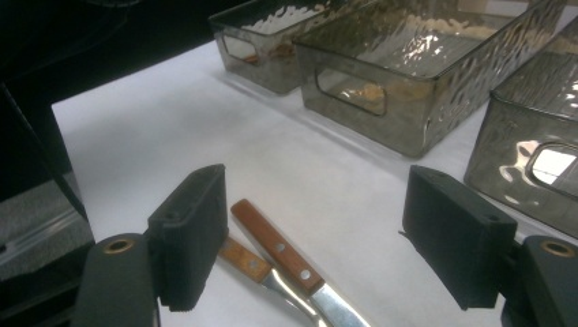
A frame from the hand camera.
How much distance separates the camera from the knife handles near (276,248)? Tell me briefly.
Depth: 19.7 cm.

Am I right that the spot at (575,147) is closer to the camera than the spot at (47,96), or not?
yep

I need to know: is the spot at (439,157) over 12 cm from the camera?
yep

